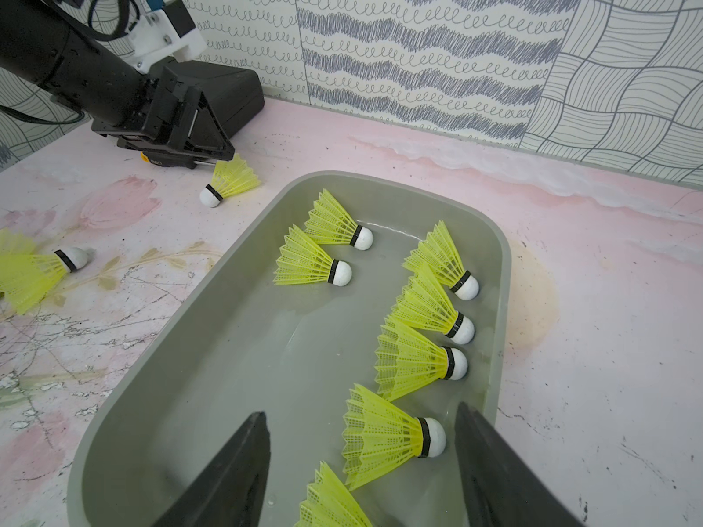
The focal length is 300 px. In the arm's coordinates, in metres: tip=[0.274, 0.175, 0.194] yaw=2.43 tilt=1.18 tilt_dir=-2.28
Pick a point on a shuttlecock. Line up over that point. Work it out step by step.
Shuttlecock: at (333, 227)
Going straight down, the gripper lands at: (362, 480)
Offset right in the image ≈ -0.034 m
Offset up in the image ≈ 0.222 m
Image right, in the arm's axes = (cos(yaw), sin(yaw)) = (cos(2.43), sin(2.43)) = (-0.757, 0.653)
Image up, in the arm's axes = (-sin(yaw), cos(yaw)) = (-0.653, -0.757)
Move = offset right · image right + offset up · image up = -0.034 · (-0.757, 0.653) + 0.222 · (-0.653, -0.757) = (-0.119, -0.190) m
New position = tip + move = (0.274, 0.175) + (-0.119, -0.190) = (0.155, -0.015) m
Length of the move = √((-0.119)² + (-0.190)²) = 0.224 m
Lined up already (within 0.02 m)? 0.224 ≥ 0.02, so no
